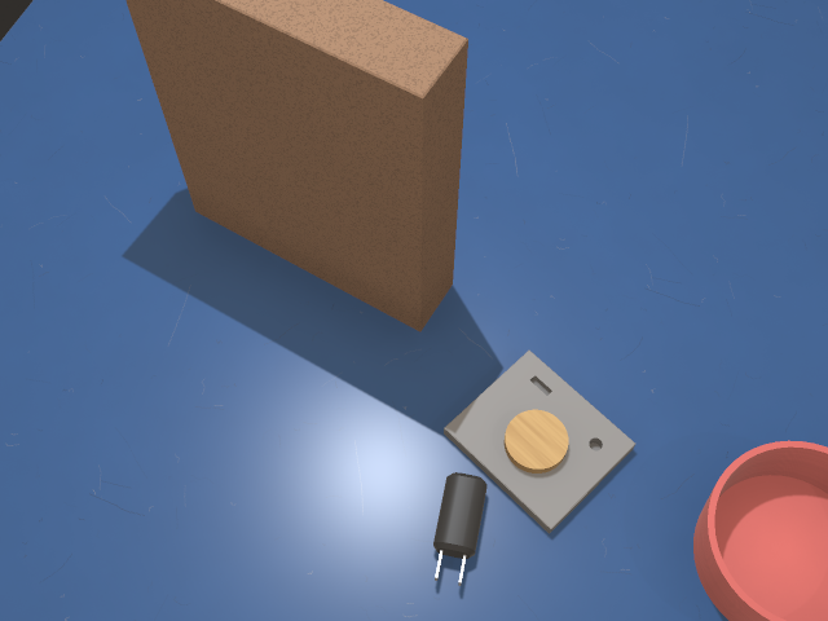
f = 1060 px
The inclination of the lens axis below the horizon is 62 deg.
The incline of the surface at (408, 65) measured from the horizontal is 0 deg.
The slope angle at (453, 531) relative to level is 2 deg.
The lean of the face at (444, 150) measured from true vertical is 0 deg.
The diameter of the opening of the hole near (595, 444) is 0.8 cm.
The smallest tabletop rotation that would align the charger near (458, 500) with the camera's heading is 12 deg.
